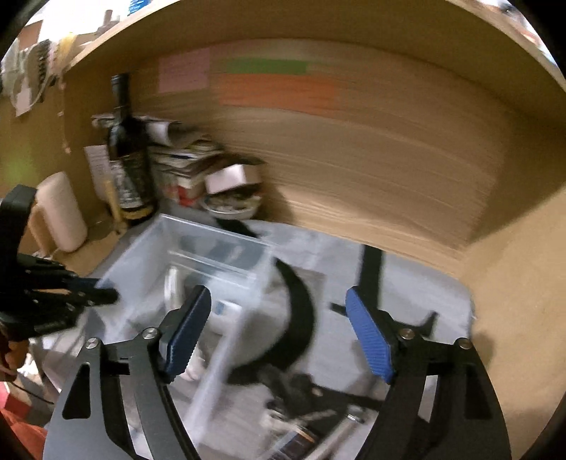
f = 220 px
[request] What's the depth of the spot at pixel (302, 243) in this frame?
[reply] The depth is 0.352m.
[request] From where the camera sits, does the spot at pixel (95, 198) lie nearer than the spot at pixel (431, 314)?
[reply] No
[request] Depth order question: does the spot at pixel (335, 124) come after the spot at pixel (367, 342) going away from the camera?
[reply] Yes
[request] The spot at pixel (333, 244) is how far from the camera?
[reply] Estimated at 0.352m.
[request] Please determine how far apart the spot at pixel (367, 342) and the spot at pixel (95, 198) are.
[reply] I'd say 0.557m.
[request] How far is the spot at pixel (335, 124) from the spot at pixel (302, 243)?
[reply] Around 0.198m, point to point.
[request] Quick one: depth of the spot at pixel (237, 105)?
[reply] 0.336m.
